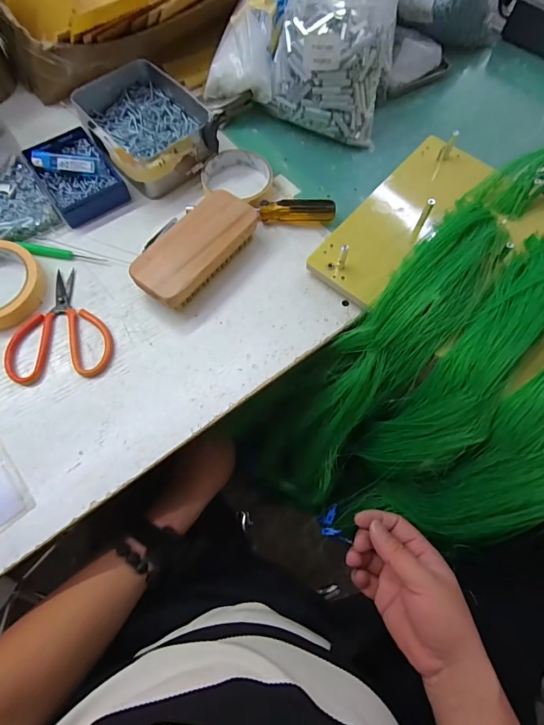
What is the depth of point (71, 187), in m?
0.439
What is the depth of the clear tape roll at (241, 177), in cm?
45.8
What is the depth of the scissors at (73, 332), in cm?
39.1
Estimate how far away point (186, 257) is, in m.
0.388
